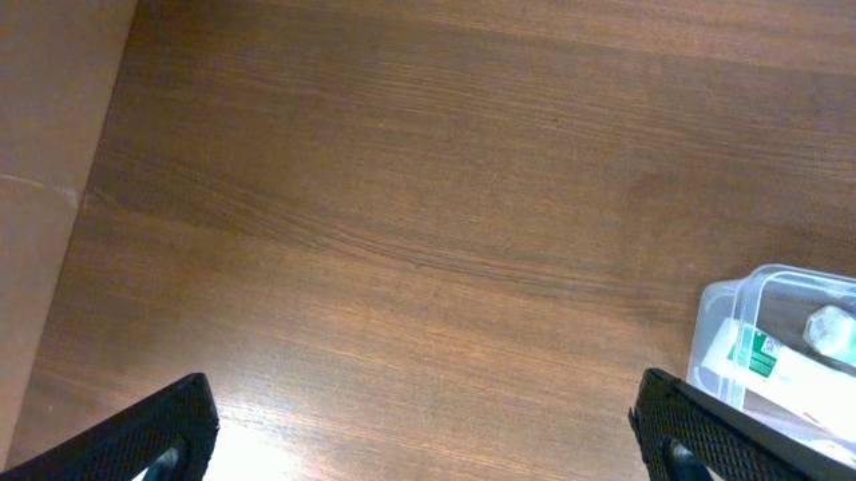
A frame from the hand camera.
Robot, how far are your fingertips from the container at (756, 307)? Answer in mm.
Something like 346 mm.

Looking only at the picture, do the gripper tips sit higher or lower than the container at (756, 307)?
In the picture, the gripper tips appear lower than the container at (756, 307).

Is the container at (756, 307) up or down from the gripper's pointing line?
Go down.

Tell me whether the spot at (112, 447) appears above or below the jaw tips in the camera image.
In the camera image, the spot at (112, 447) is below the jaw tips.

